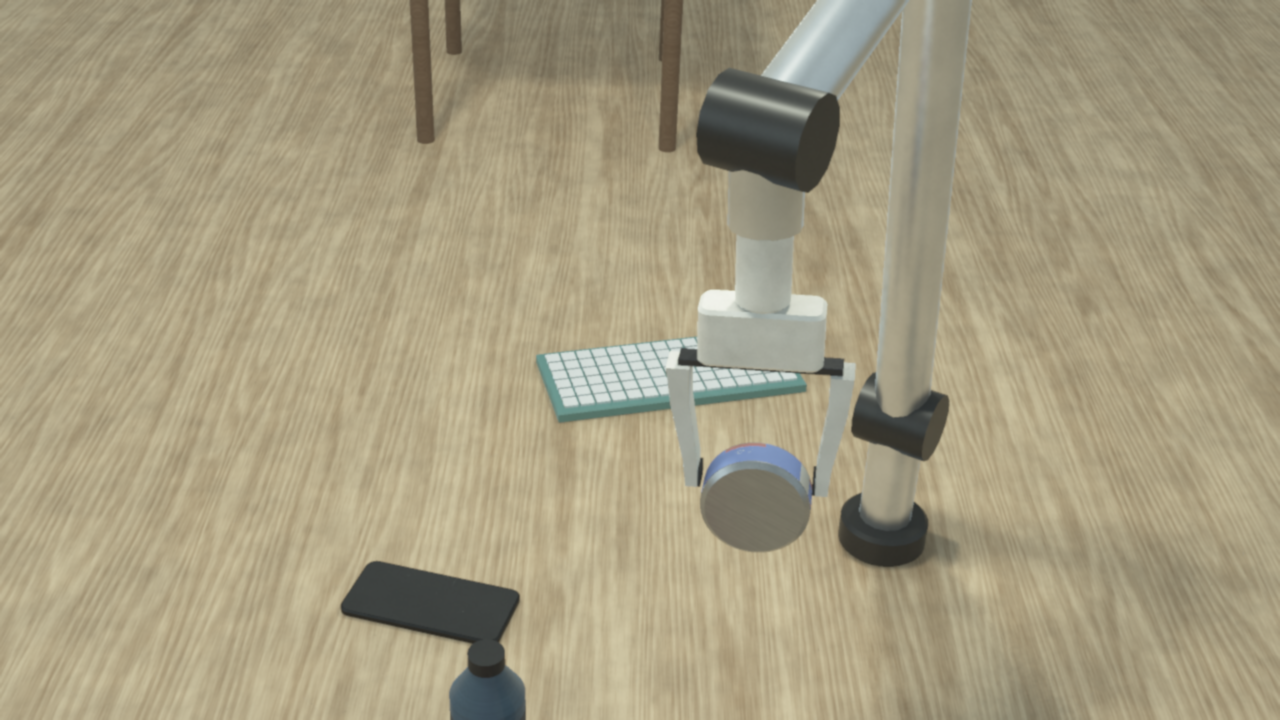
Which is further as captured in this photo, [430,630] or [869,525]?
[869,525]

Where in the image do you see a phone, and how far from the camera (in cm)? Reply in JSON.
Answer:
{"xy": [430, 603], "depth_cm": 141.6}

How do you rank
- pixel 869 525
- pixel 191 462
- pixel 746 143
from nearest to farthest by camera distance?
pixel 746 143 → pixel 869 525 → pixel 191 462

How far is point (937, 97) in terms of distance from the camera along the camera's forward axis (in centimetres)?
118.2

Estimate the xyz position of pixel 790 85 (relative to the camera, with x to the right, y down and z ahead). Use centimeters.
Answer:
(10.0, -18.2, 97.6)

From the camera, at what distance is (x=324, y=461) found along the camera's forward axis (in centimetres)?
161.3

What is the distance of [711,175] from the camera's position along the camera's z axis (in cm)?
224.9

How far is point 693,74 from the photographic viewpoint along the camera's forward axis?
259.0cm

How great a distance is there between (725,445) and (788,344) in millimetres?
620

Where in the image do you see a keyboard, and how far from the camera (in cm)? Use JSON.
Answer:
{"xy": [644, 380], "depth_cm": 173.8}

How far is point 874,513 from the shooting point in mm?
1484

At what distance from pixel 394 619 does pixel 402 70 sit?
1.397 m

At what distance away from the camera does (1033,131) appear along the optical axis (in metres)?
2.430

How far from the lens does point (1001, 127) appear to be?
8.002 feet

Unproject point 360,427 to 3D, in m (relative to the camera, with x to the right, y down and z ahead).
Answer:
(-0.316, 0.076, 1.668)

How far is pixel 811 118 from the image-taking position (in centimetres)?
95.6

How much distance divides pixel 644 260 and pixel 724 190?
254 mm

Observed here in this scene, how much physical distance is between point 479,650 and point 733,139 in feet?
1.530

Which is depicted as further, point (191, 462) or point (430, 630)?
point (191, 462)
